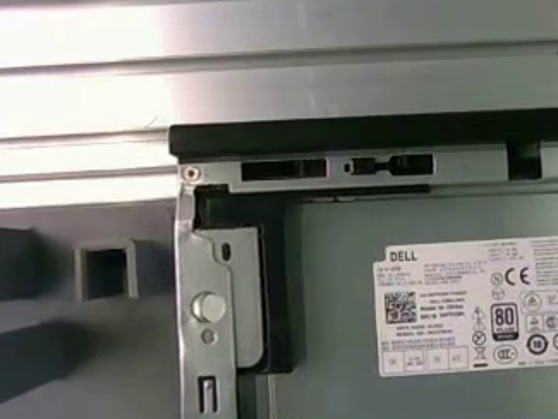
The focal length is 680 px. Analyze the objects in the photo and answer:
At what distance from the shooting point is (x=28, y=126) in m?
0.398

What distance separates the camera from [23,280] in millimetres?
372

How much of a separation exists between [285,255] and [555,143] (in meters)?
0.092

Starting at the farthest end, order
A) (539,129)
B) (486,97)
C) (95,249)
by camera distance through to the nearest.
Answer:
(486,97) > (95,249) > (539,129)

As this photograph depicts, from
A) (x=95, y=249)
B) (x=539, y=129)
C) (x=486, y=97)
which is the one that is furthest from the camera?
(x=486, y=97)

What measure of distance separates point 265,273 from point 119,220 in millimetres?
193

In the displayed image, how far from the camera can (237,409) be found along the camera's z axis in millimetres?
213

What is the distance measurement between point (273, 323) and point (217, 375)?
23 millimetres

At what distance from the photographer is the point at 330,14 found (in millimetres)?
385

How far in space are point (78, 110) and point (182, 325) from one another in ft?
0.727

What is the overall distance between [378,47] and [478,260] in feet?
0.650

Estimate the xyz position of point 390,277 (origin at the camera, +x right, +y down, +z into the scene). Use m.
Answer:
(0.036, 0.022, 0.218)

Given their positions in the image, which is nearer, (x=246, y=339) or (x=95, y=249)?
(x=246, y=339)

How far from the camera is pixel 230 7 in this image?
0.391 meters

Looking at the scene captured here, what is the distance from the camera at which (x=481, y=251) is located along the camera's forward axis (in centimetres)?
21.6

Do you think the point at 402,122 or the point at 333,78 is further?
the point at 333,78

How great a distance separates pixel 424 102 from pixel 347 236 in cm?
18.2

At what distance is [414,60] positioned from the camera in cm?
38.0

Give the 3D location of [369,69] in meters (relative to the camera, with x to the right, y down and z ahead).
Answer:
(0.052, -0.079, 0.382)

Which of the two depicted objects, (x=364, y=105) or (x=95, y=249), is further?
(x=364, y=105)

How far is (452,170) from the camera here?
20.9 cm

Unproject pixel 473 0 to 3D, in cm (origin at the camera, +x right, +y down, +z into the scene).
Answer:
(11.0, -11.9, 37.8)

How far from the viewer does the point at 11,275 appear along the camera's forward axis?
0.361 m
